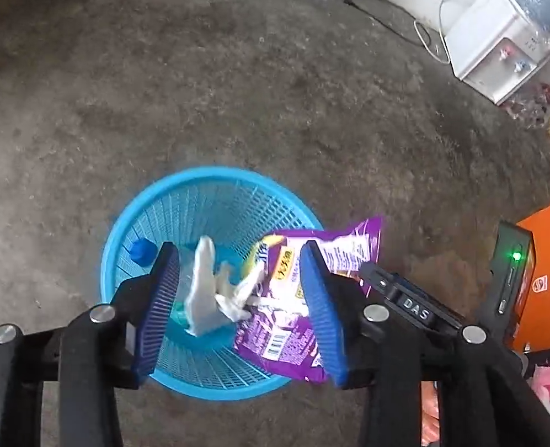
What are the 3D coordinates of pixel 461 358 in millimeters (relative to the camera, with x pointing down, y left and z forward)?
(37, -48, 73)

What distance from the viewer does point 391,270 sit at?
0.641 m

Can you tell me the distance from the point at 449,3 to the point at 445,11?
0.140 feet

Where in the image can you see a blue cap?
(141, 250)

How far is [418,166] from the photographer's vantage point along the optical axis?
76.9 centimetres

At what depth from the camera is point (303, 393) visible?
514 millimetres

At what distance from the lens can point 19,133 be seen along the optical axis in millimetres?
490

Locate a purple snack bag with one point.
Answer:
(294, 308)

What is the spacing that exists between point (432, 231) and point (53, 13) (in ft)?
3.472

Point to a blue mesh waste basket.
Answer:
[151,219]

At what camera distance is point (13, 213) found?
0.452m

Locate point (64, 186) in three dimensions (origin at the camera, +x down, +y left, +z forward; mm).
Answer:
(-52, 358, 498)

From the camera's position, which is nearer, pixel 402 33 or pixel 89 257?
pixel 89 257

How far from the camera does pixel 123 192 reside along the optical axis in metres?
0.531

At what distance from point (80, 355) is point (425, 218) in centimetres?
75.9

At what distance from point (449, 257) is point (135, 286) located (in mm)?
761

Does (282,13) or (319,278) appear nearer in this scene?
(319,278)

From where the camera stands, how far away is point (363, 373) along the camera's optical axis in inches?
2.98

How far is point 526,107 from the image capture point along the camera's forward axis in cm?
110.8

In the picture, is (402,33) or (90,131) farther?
(402,33)

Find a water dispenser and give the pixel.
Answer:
(510, 43)
